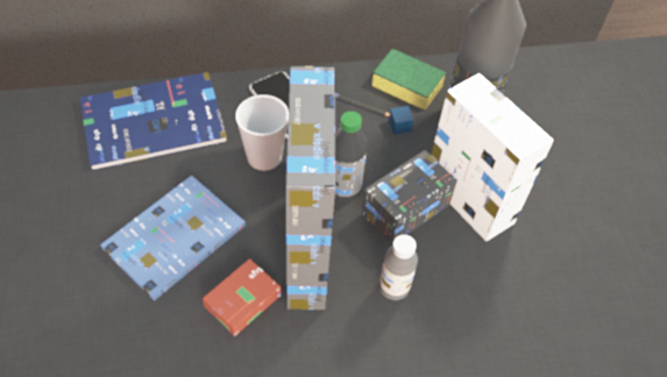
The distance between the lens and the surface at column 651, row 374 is 107.3 centimetres.
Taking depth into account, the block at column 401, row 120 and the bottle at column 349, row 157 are 19.9 centimetres apart.
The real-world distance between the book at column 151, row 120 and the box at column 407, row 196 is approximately 47.7 centimetres.
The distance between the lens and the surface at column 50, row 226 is 116.5 centimetres.
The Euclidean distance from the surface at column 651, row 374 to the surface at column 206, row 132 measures 79.3 centimetres.
